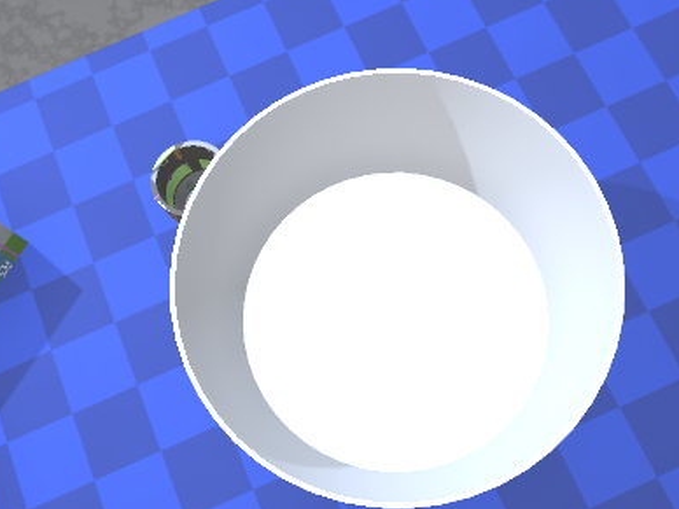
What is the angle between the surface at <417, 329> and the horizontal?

0 degrees

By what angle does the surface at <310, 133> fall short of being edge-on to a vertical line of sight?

8 degrees

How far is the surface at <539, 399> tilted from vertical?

13 degrees

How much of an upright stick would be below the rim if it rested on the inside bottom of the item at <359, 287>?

4 inches

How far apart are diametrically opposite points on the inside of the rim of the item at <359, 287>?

9 inches

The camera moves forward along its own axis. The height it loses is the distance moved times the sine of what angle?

73 degrees

